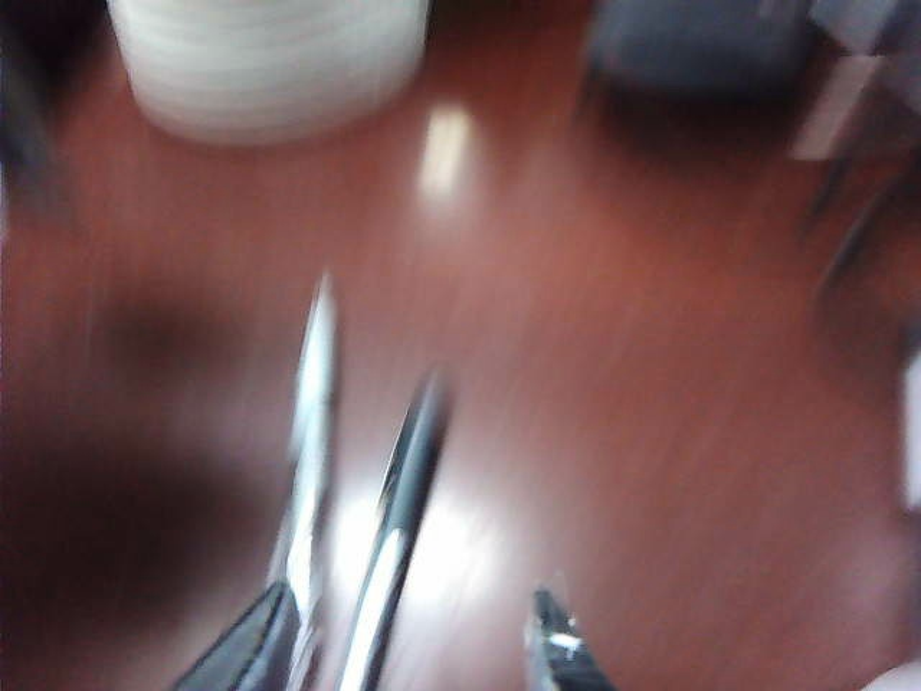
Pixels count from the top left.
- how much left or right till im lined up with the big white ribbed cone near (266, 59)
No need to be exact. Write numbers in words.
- four inches to the left
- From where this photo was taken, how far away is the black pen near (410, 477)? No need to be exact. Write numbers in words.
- nine inches
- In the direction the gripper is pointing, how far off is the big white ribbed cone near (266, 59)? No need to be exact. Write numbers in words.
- eleven inches
